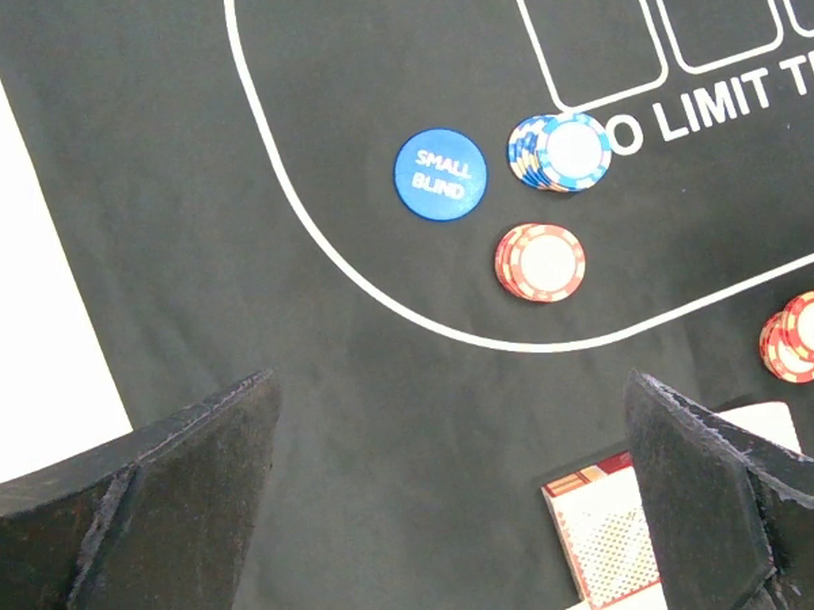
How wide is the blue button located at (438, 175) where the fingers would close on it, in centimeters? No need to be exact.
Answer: Approximately 5 cm.
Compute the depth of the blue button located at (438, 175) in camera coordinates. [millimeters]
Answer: Approximately 305 mm.
